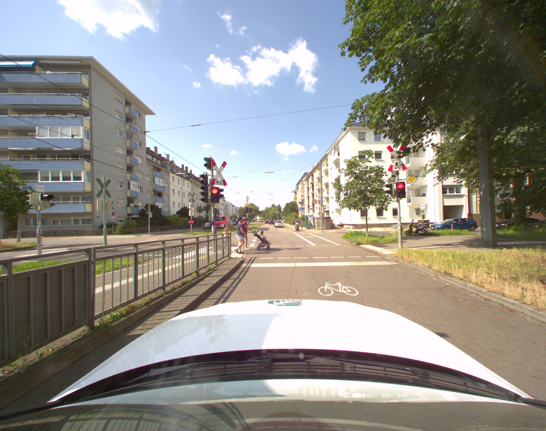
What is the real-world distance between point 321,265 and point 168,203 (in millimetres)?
53958

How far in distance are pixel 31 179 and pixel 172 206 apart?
2609 cm

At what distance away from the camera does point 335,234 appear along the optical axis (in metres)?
21.4

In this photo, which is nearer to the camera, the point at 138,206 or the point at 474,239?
the point at 474,239

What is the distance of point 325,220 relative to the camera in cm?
2924

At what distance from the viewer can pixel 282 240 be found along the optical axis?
15768mm

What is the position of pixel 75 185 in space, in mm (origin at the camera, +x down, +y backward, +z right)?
(-3766, -28490, -24846)

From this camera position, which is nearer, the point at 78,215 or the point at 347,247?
the point at 347,247

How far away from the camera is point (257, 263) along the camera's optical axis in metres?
7.38

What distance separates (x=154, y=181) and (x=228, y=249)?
4517 cm

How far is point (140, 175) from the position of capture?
4048 cm

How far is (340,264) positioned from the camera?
6760 millimetres

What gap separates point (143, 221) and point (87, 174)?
968 cm

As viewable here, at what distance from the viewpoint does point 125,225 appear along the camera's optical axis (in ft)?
101

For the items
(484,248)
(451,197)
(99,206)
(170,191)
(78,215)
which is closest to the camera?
(484,248)

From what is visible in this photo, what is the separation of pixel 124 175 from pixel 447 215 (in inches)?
1984

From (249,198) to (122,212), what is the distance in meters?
22.1

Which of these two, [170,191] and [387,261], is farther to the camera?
[170,191]

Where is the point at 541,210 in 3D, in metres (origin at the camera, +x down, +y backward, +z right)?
(-0.22, -10.15, 13.50)

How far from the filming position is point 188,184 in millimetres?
66400

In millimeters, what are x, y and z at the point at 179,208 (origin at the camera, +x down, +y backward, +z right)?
(-1748, -59477, -25037)

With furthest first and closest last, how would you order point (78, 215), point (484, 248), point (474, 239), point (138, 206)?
1. point (138, 206)
2. point (78, 215)
3. point (474, 239)
4. point (484, 248)

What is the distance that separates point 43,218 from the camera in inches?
1180
